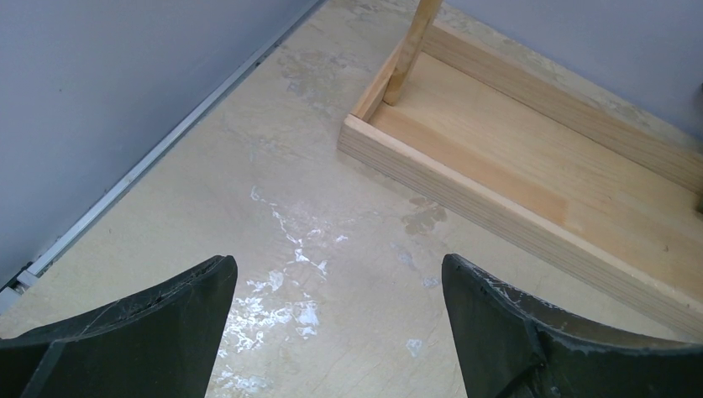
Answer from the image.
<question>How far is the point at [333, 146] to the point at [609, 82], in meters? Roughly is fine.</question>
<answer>0.48 meters or so.</answer>
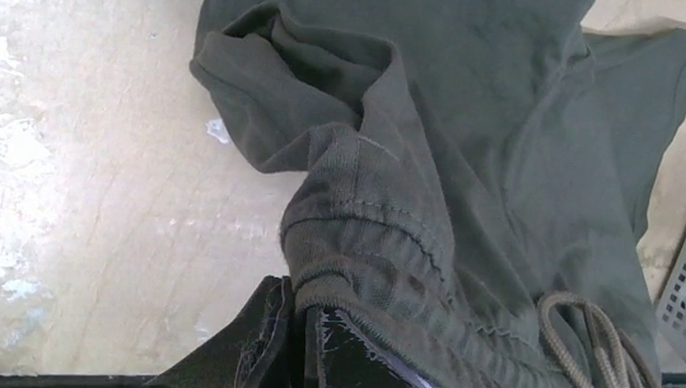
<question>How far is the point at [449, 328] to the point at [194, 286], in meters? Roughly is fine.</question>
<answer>0.24 meters or so.</answer>
